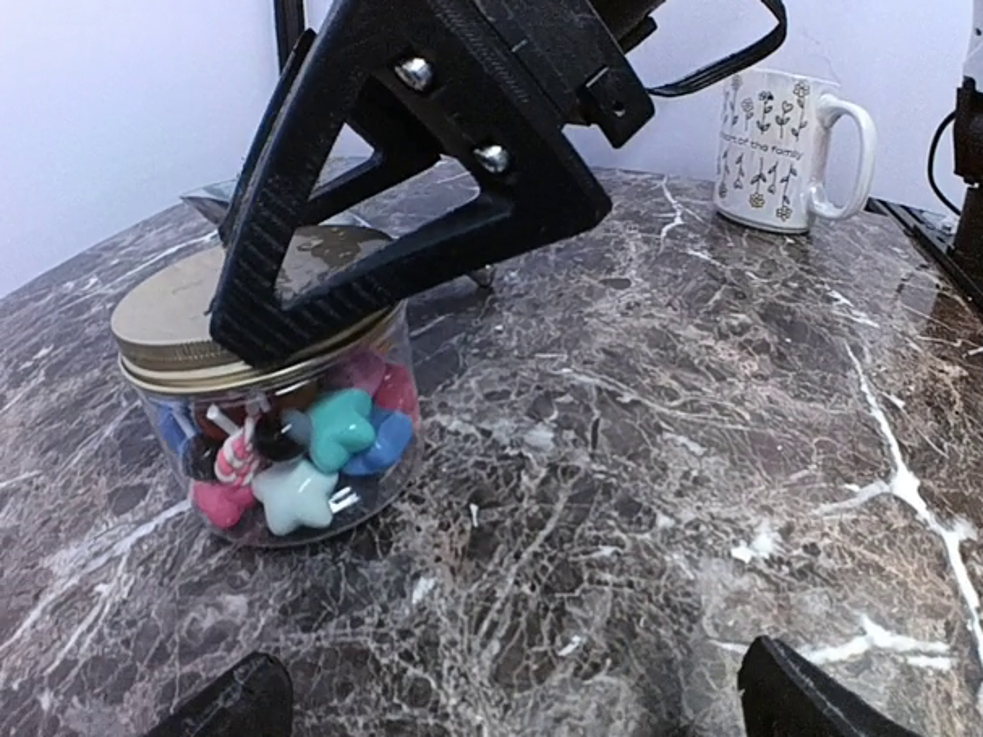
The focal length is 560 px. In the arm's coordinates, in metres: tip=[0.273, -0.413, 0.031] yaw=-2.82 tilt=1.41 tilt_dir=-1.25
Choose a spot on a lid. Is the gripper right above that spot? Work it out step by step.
Lid: pixel (159, 323)
Going straight down, the gripper lands at: (517, 730)
Gap right in the image ≈ -0.083 m
Gap up in the image ≈ 0.055 m
Image right, in the arm's axes = (cos(yaw), sin(yaw)) = (cos(-2.82), sin(-2.82)) = (-0.949, -0.316)
Image up, in the arm's axes = (-sin(yaw), cos(yaw)) = (0.316, -0.949)
Move = gap right × image right + gap up × image up = -0.083 × (-0.949, -0.316) + 0.055 × (0.316, -0.949) = (0.096, -0.026) m
New position = tip + move = (0.273, -0.413) + (0.096, -0.026) = (0.369, -0.439) m
Length of the move = √(0.096² + (-0.026)²) = 0.099 m
Lined up (within 0.02 m)? 0.099 ≥ 0.02, so no
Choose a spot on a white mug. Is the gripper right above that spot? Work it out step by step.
White mug: pixel (779, 114)
Going straight down, the gripper lands at: (517, 730)
Gap right in the image ≈ 0.187 m
Gap up in the image ≈ 0.319 m
Image right, in the arm's axes = (cos(yaw), sin(yaw)) = (cos(-2.82), sin(-2.82)) = (-0.949, -0.316)
Image up, in the arm's axes = (-sin(yaw), cos(yaw)) = (0.316, -0.949)
Move = gap right × image right + gap up × image up = 0.187 × (-0.949, -0.316) + 0.319 × (0.316, -0.949) = (-0.077, -0.362) m
New position = tip + move = (0.273, -0.413) + (-0.077, -0.362) = (0.196, -0.775) m
Length of the move = √((-0.077)² + (-0.362)²) = 0.370 m
Lined up (within 0.02 m)? 0.370 ≥ 0.02, so no
